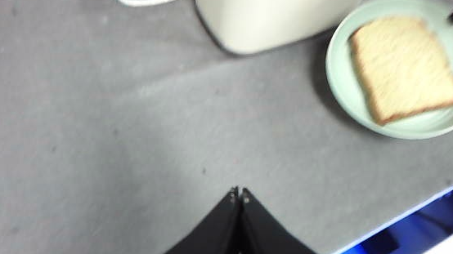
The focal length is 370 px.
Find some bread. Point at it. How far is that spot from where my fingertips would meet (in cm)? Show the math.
Where the fingertips would meet: at (238, 200), depth ≈ 13.3 cm
Bread: at (406, 76), depth ≈ 51.4 cm
Forward = object depth - fingertip depth = 51.4 - 13.3 = 38.1 cm
Right of the fingertips ≈ 23.1 cm
Down from the fingertips ≈ -9.4 cm
Total distance = √(forward² + right² + down²) = √(38.1² + 23.1² + (-9.4)²) = 45.5 cm
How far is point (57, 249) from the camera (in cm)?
39.8
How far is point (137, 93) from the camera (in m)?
0.510
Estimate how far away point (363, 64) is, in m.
0.523
